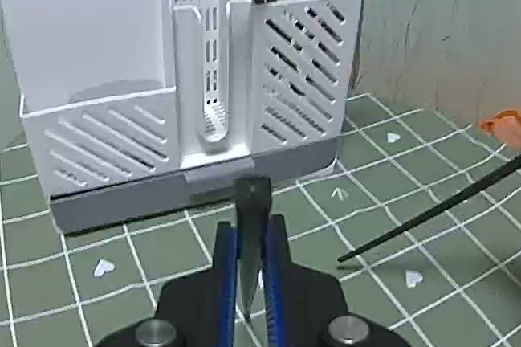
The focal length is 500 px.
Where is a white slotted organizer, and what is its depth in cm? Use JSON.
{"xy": [158, 84], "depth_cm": 32.9}
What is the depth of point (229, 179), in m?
0.37
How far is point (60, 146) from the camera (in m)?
0.31
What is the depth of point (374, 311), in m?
0.30
